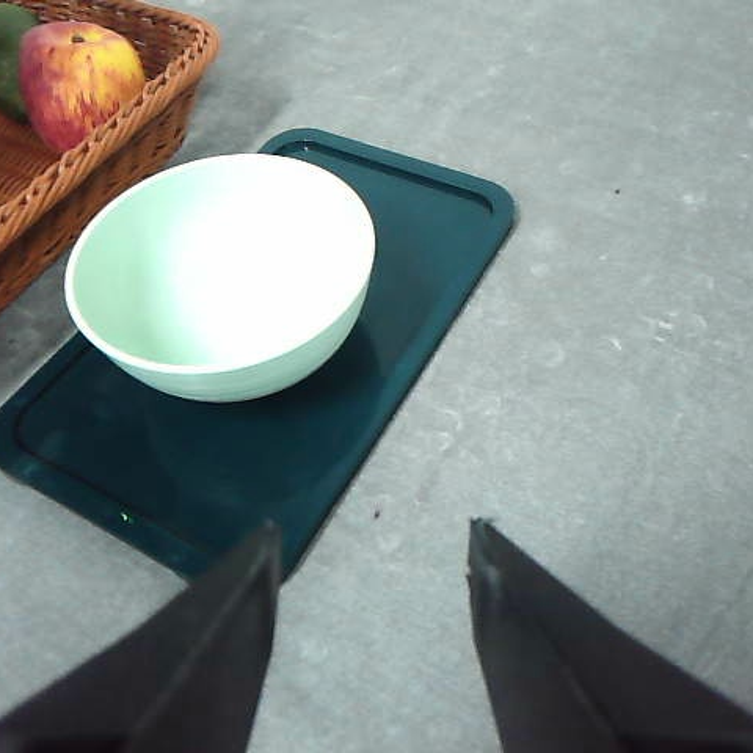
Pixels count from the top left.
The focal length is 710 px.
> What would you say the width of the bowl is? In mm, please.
130 millimeters
